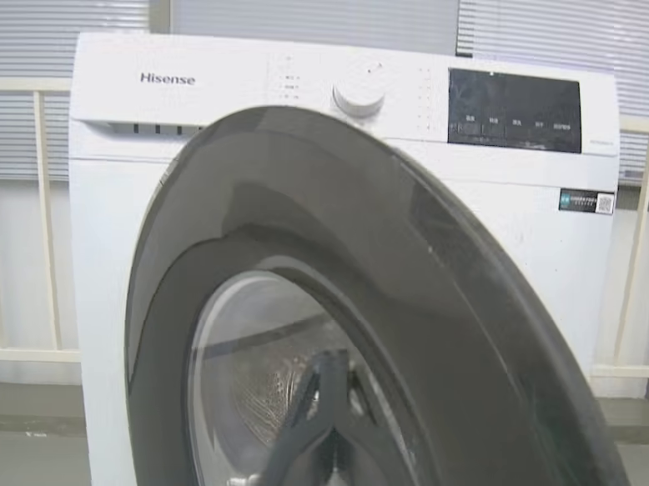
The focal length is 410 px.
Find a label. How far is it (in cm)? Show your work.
Pixel: (582, 201)
Edge pixels: (559, 198), (614, 203)
Span in the image = √((614 − 559)² + (203 − 198)²) = 55 px
Actual span ≈ 6.3 cm
Distance from the camera = focal length × actual span / span in the image = 410 × 6.3 / 55 = 47.0 cm
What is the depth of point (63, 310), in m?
1.130
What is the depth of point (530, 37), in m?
1.084
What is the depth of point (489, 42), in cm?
108.3
